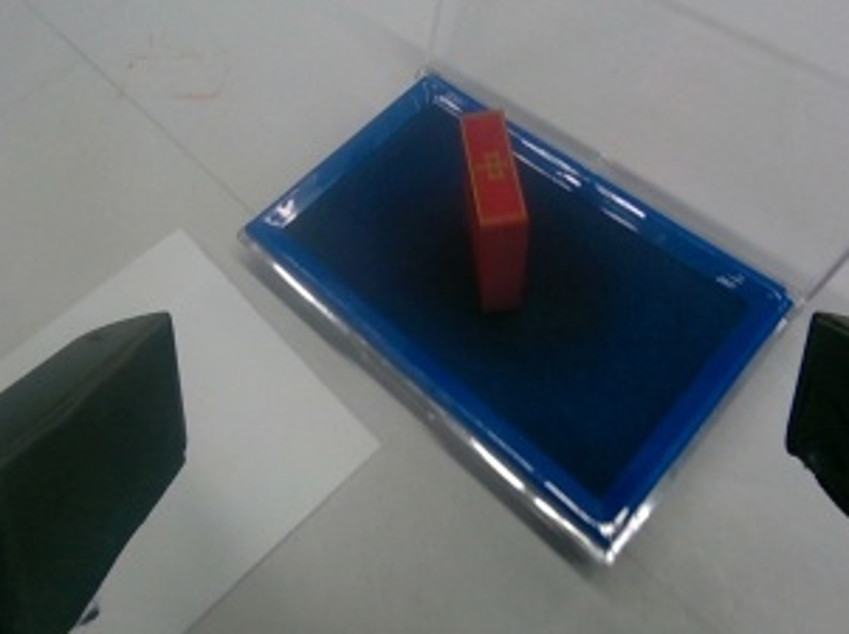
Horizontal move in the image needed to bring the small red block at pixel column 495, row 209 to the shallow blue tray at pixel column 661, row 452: right.
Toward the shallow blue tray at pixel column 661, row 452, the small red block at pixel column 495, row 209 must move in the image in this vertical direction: down.
